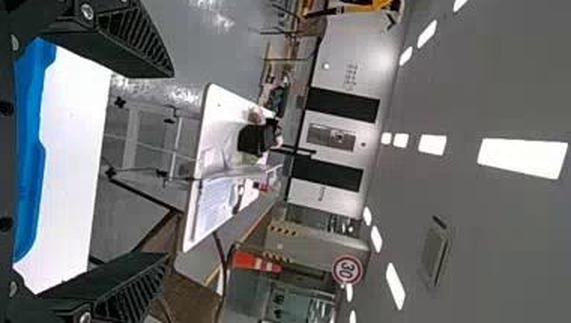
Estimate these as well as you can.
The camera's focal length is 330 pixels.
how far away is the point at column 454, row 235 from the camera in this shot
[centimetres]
About 362.9 cm

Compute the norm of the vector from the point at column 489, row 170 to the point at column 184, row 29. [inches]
About 120.8 in

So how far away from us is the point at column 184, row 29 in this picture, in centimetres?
About 237.4 cm

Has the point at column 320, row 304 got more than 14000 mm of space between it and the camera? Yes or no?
No

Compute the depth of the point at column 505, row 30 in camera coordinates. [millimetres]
About 3479 mm

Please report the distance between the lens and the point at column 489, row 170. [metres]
About 3.188 m

